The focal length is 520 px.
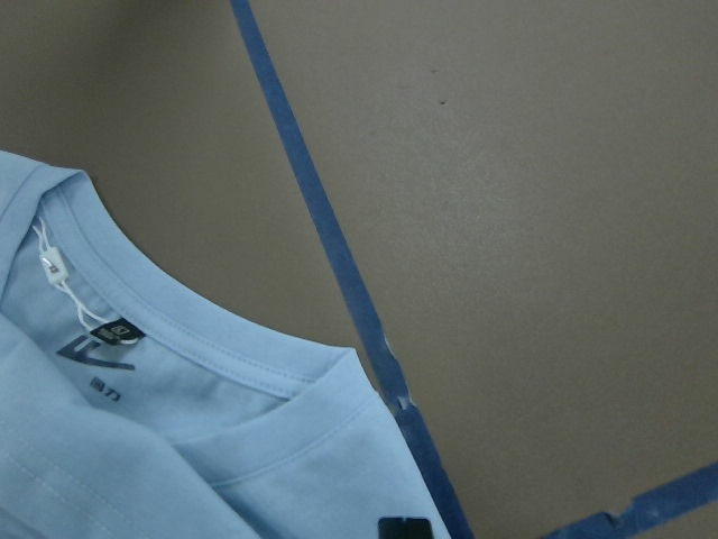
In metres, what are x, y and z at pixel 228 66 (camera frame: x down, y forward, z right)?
(-0.108, 0.278, -0.071)

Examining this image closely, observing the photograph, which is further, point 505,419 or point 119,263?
point 119,263

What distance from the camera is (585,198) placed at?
221 mm

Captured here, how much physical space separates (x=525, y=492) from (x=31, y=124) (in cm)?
29.4

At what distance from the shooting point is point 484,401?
19.0cm

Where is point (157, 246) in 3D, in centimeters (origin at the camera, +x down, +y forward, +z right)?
(-1.0, 23.4, -9.2)

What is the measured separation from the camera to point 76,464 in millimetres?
173

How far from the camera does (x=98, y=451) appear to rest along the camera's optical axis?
175 mm

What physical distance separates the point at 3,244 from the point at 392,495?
8.10 inches

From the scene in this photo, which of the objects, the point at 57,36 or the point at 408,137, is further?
the point at 57,36

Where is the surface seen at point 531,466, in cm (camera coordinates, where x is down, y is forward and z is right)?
(6.8, 17.9, 5.9)

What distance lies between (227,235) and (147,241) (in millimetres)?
37

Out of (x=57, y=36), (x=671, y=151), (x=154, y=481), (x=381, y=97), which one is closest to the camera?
(x=154, y=481)

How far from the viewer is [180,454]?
0.185m

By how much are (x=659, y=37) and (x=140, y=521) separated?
1.005 ft

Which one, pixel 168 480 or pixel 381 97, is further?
pixel 381 97

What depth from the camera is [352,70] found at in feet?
0.878

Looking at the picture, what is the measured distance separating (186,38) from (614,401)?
10.96 inches

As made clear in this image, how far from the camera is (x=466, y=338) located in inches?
7.90

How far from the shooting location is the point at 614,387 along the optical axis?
18.7cm

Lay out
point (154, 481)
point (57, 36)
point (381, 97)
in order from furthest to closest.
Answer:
1. point (57, 36)
2. point (381, 97)
3. point (154, 481)

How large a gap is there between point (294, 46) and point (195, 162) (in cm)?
8.5

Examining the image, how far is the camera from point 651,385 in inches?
7.31
